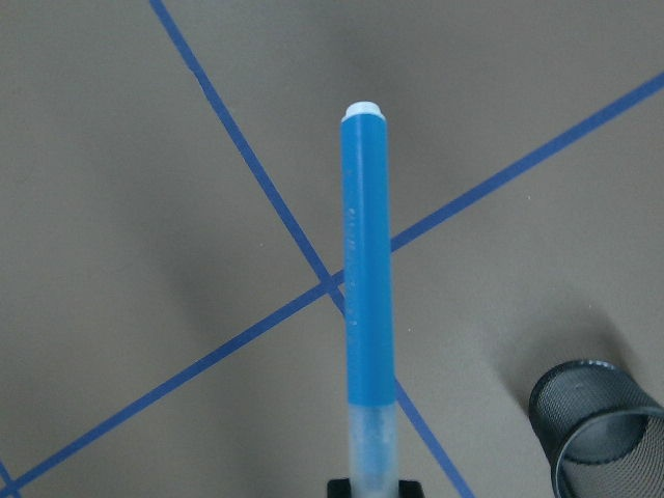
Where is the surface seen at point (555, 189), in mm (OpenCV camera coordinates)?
(166, -43, 355)

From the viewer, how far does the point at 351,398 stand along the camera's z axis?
146 millimetres

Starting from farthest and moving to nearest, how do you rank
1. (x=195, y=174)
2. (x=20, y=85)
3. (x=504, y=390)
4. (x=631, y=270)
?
(x=20, y=85) → (x=195, y=174) → (x=504, y=390) → (x=631, y=270)

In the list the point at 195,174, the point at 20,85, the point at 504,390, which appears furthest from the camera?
the point at 20,85

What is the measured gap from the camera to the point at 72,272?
0.452 m

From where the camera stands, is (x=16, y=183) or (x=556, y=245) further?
(x=16, y=183)

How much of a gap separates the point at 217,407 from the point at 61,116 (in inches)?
11.90

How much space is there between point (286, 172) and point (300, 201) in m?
0.027

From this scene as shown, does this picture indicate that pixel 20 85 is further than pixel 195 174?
Yes

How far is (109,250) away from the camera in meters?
0.441

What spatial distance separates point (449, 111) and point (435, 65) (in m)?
0.037

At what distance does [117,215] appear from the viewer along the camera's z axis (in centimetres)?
43.6

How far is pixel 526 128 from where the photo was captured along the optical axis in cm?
35.6

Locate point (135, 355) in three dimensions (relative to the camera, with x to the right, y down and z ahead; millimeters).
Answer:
(-183, 101, 445)

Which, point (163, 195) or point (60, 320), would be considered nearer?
point (163, 195)

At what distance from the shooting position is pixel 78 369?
460 mm

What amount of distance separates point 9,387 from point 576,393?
515 millimetres

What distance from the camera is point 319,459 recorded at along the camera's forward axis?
0.414 meters

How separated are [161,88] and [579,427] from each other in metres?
0.403

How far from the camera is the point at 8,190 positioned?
1.508 ft

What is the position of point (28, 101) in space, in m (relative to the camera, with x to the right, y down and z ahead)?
(-0.284, -0.137, 0.447)

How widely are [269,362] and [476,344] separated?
0.175 meters

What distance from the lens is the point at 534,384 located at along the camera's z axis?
0.369m
